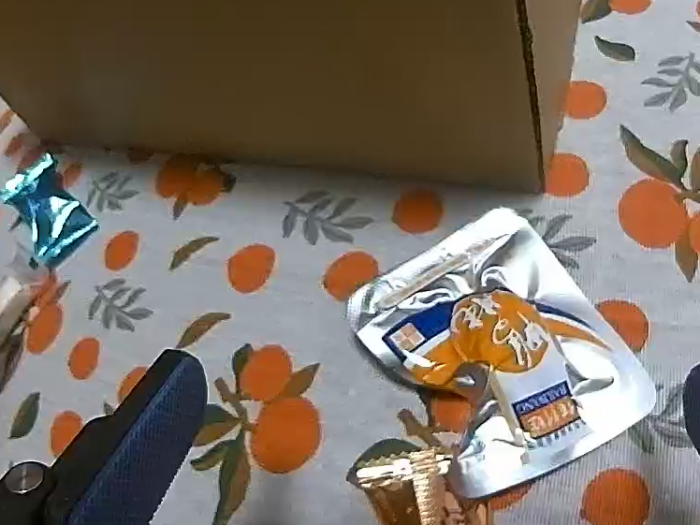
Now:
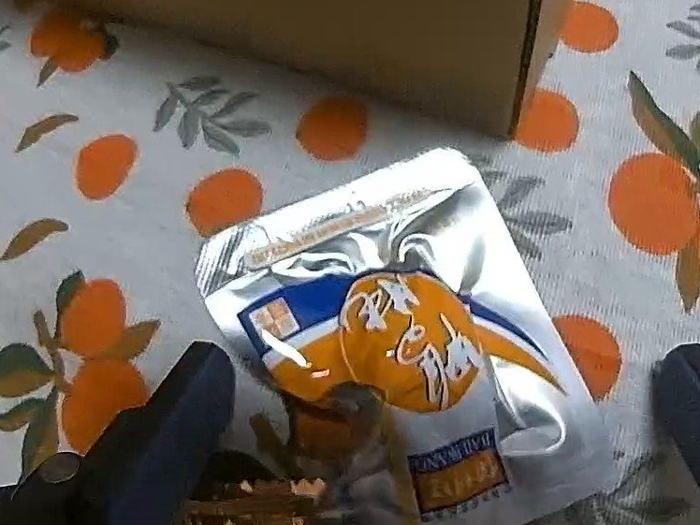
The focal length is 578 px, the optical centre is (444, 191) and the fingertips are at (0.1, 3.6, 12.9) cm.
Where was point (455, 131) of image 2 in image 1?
[502, 195]
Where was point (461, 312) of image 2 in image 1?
[530, 309]
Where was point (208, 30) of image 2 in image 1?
[304, 158]
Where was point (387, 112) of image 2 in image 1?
[453, 192]
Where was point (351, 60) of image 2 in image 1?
[415, 163]
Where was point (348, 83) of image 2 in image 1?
[418, 178]
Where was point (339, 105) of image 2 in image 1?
[418, 195]
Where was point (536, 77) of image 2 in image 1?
[552, 146]
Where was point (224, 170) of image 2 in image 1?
[346, 254]
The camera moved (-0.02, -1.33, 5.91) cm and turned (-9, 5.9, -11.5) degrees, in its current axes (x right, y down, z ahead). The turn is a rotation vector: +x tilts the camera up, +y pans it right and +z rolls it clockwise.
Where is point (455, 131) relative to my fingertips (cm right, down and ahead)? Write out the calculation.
Match in image 1: (502, 195)
Lens distortion: small
Corrected for the turn = (502, 195) rotated by (9, -5.9, 11.5) degrees = (450, 110)
Disparity in y = 110 - 131 = -21 px
Pixels from centre = 110 - 191 = -81 px
Depth = (focal length · move down - pixels from centre · move ahead) / disparity = (578 · (-1.33) - (-81) · 5.91) / (-21) = (-768.74 - (-478.71)) / (-21) = -290.03 / (-21) = 13.8 cm
Right of the camera = (x - centre x) · depth / focal length = (455 - 444) · 13.8 / 578 = 0.3 cm
Down from the camera = (y - centre y) · depth / focal length = (131 - 191) · 13.8 / 578 = -1.4 cm
Offset = (right, down, depth) - fingertips = (0.3, -1.4, 13.8) - (0.1, 3.6, 12.9) = (0.2, -5.0, 0.9) cm
Between the fingers? no
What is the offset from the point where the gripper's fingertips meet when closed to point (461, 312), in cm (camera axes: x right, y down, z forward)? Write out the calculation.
Match in image 1: (530, 309)
Lens distortion: small
Corrected for the turn = (530, 309) rotated by (9, -5.9, 11.5) degrees = (453, 225)
Disparity in y = 225 - 312 = -87 px
Pixels from centre = 225 - 191 = 34 px
Depth = (focal length · move down - pixels from centre · move ahead) / disparity = (578 · (-1.33) - 34 · 5.91) / (-87) = (-768.74 - 200.94) / (-87) = -969.68 / (-87) = 11.1 cm
Right of the camera = (x - centre x) · depth / focal length = (461 - 444) · 11.1 / 578 = 0.3 cm
Down from the camera = (y - centre y) · depth / focal length = (312 - 191) · 11.1 / 578 = 2.3 cm
Offset = (right, down, depth) - fingertips = (0.3, 2.3, 11.1) - (0.1, 3.6, 12.9) = (0.2, -1.3, -1.8) cm
Between the fingers? maybe
